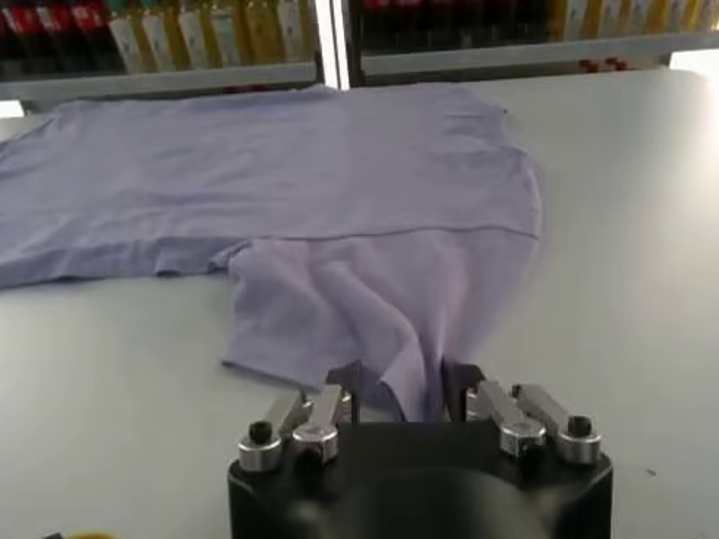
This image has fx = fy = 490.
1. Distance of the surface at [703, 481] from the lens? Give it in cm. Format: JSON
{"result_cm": 22.5}
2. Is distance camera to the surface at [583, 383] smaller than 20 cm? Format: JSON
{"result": false}
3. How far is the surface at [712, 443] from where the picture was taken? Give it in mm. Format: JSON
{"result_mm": 239}
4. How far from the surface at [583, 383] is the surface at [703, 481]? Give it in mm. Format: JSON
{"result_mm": 73}
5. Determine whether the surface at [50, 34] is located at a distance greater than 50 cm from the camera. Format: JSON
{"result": true}
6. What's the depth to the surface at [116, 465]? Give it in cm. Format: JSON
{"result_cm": 26.8}
